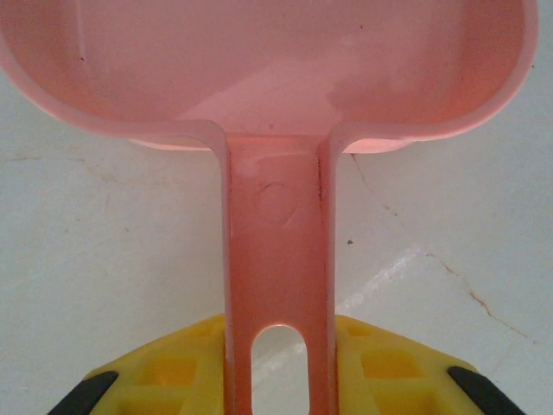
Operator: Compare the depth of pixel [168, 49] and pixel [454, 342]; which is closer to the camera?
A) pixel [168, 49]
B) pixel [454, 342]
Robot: A
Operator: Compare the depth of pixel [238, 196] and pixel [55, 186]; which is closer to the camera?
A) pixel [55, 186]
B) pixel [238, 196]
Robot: B
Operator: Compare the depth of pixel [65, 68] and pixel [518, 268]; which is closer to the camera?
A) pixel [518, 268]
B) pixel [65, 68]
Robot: B
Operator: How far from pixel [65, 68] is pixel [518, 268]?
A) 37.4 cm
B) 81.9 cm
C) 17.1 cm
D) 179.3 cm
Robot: C
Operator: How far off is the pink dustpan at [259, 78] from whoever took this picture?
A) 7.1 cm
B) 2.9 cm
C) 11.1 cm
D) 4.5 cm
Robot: C
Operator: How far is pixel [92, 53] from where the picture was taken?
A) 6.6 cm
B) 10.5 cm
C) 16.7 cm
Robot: B
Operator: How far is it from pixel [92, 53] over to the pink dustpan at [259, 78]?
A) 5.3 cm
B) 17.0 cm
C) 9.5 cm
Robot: A
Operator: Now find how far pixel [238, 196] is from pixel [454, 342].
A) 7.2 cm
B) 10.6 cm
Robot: B
